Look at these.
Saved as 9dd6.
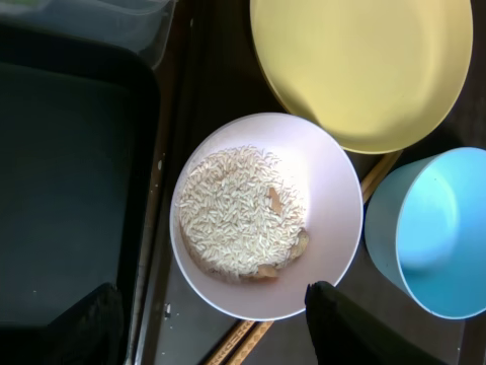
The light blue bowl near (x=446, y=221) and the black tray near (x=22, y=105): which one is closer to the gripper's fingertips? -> the black tray
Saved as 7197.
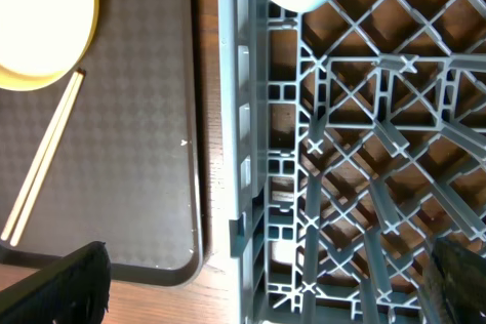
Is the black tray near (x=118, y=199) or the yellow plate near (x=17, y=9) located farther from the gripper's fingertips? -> the yellow plate
